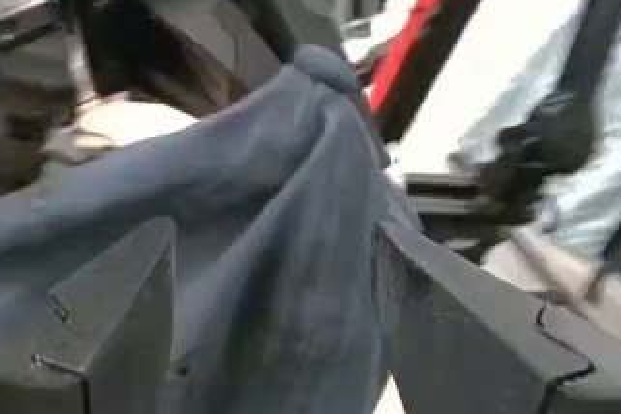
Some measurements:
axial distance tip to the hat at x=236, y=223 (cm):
2
